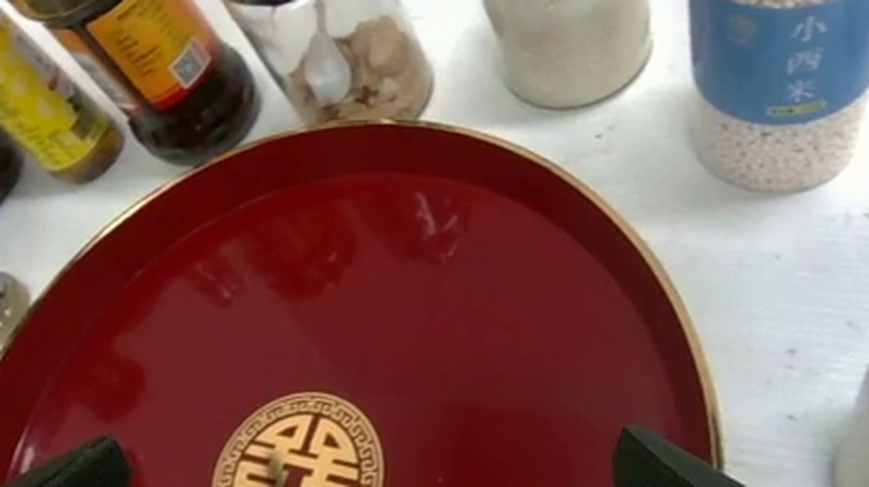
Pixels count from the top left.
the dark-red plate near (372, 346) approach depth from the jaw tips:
5.1 inches
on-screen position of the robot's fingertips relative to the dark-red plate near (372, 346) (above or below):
below
